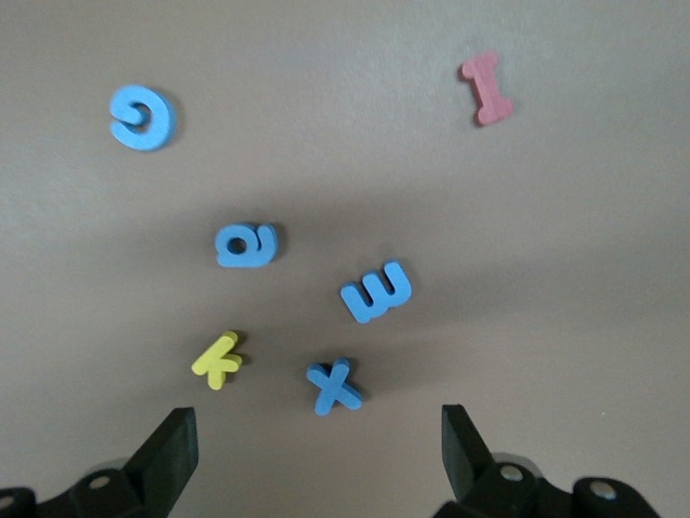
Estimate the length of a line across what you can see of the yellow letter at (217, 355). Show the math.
Actual size ≈ 2.0 cm
Endpoints: (209, 348), (232, 370)
Size in the image = √((232 − 209)² + (370 − 348)²) = 32 px
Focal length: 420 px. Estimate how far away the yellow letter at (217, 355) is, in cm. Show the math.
Distance = focal length × actual size / size in the image = 420 × 2.0 / 32 = 26.2 cm
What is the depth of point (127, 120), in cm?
21.5
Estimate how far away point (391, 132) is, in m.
0.217
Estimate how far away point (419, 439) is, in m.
0.265
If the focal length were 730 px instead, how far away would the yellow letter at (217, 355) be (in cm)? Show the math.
Distance = focal length × actual size / size in the image = 730 × 2.0 / 32 = 45.6 cm
